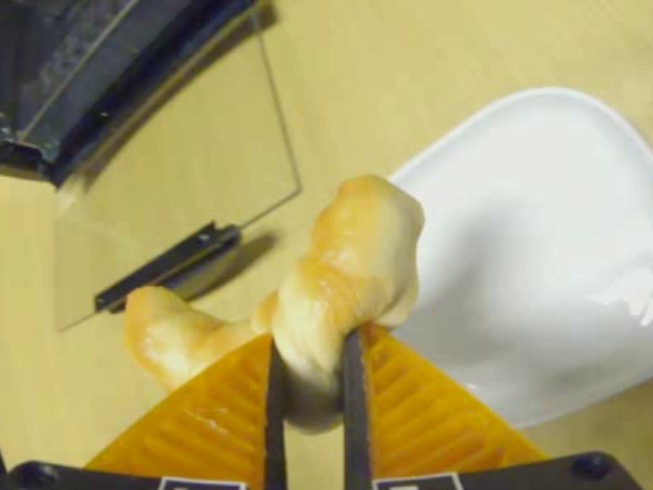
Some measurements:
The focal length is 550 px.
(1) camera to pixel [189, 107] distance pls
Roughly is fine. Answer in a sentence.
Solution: Pixel [189, 107] sits about 37 centimetres away.
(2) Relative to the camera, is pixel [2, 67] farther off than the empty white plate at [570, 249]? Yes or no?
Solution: Yes.
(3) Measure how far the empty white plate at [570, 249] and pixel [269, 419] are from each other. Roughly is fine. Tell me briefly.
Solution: Best guess: 16 centimetres.
